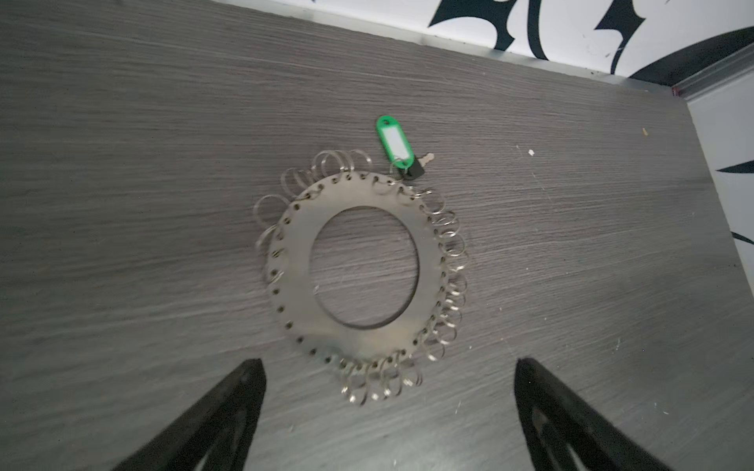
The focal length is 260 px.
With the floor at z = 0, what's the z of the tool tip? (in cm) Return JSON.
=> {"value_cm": 9.9}
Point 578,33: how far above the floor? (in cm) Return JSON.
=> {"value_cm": 2.3}
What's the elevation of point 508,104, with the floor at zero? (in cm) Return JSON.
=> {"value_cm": 0.0}
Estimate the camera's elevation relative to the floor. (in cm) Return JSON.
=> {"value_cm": 19.6}
